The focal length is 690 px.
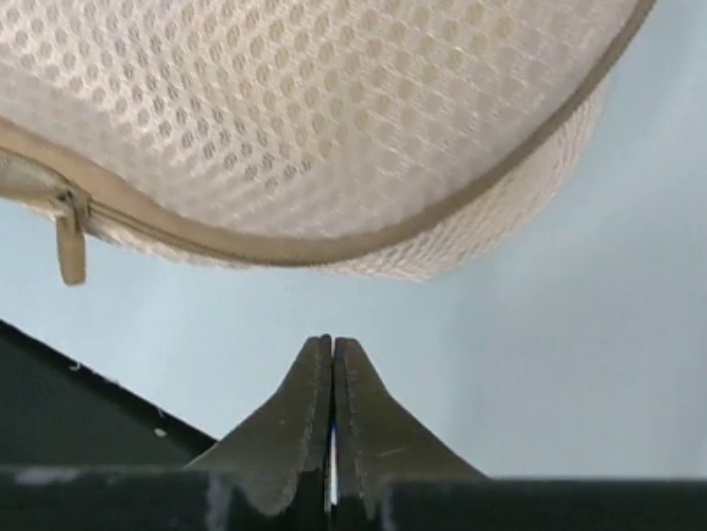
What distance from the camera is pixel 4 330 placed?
33.4 cm

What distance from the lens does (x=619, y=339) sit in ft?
0.819

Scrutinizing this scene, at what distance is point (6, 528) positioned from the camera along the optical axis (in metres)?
0.033

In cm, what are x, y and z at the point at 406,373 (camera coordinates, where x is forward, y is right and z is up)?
(27.3, 2.0, -4.2)

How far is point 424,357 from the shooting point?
27.1 cm

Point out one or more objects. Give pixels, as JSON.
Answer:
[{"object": "bag", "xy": [298, 46]}]

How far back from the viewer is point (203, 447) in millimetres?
298

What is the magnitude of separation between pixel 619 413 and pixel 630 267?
0.052 meters

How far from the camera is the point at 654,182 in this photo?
0.812ft

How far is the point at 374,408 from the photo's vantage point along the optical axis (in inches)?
4.08

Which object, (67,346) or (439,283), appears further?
(67,346)

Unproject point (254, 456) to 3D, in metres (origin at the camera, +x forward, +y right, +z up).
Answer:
(0.085, -0.012, -0.023)

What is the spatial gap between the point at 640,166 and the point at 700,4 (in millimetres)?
59

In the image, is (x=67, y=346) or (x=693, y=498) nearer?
(x=693, y=498)

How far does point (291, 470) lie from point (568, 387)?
7.65 inches

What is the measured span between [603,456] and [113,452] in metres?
0.207

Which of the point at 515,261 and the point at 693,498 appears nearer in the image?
the point at 693,498

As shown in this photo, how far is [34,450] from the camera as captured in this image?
321mm
